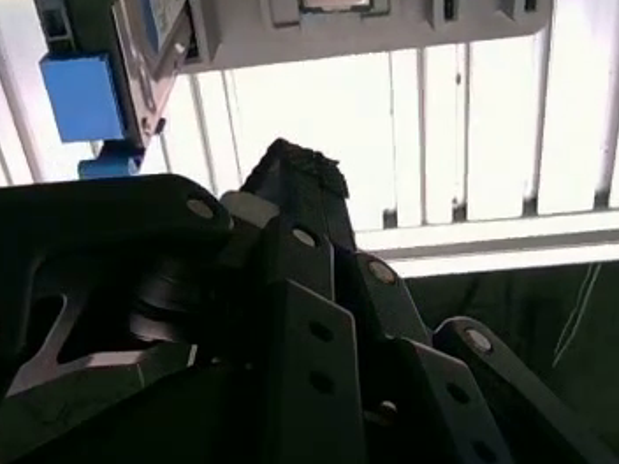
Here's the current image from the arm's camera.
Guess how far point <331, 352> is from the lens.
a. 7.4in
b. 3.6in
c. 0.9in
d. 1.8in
b
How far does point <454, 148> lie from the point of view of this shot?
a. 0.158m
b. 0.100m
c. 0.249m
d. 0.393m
d
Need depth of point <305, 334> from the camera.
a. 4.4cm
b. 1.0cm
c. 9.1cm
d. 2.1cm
c
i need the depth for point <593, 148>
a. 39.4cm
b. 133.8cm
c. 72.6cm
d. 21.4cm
a
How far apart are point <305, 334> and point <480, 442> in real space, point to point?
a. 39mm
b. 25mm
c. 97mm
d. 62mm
b
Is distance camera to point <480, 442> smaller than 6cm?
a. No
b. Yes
a
